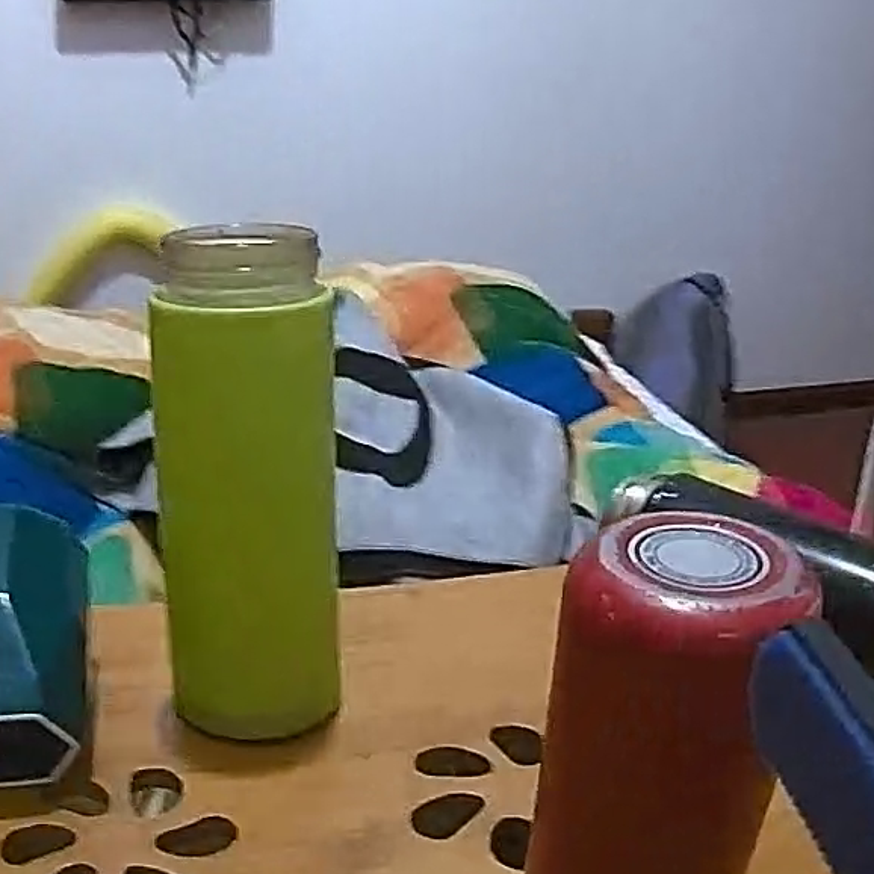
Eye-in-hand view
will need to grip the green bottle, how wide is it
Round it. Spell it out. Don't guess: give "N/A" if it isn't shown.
Two inches

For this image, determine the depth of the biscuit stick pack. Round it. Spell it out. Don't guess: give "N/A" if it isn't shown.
N/A

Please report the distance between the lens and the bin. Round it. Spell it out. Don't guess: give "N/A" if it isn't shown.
N/A

